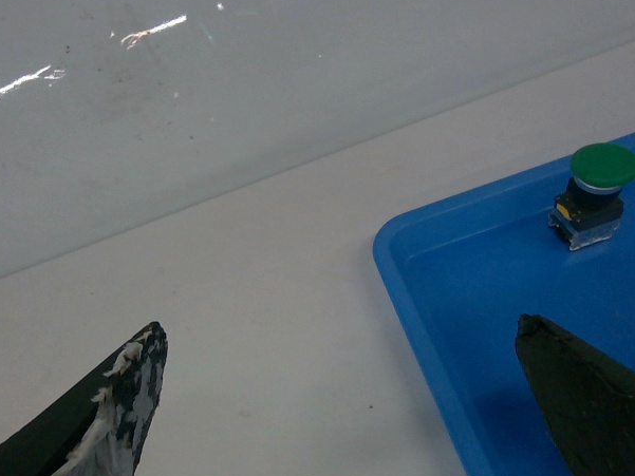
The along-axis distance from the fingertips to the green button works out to 18 centimeters.
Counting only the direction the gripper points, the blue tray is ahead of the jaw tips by 21 centimeters.
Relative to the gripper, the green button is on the right.
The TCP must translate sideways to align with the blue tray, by 12 centimeters to the right.
